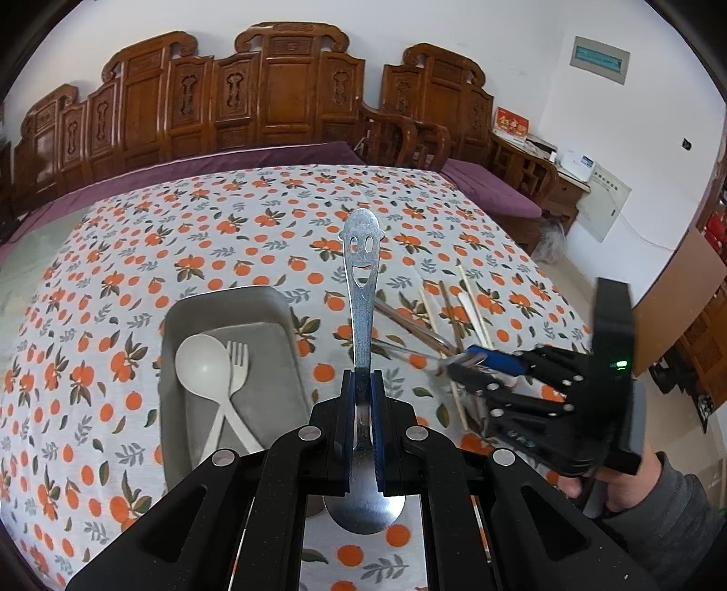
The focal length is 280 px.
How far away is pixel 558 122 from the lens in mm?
1243

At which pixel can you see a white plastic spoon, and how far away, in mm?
(202, 364), 224 mm

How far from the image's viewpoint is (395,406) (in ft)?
0.312

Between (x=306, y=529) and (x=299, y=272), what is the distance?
29.5cm

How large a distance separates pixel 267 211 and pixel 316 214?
0.285 ft

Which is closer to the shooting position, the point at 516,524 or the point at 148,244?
the point at 516,524

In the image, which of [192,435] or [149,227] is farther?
[149,227]

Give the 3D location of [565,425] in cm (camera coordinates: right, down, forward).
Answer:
(13.0, 7.5, 13.3)

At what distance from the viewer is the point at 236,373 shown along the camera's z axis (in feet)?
0.786

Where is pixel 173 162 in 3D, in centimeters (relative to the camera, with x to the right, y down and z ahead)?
(-81.5, -63.0, 87.5)

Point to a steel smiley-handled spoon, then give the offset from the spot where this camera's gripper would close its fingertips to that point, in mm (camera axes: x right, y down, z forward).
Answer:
(362, 290), offset (0, -43, -13)

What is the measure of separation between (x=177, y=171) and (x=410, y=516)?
1214 mm

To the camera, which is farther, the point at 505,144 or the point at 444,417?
the point at 505,144

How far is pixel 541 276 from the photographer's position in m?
0.466

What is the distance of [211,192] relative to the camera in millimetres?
486

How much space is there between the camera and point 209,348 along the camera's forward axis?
9.14 inches

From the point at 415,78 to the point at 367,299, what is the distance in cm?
150.5

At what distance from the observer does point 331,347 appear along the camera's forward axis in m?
0.289

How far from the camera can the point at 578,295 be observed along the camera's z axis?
54.77 inches
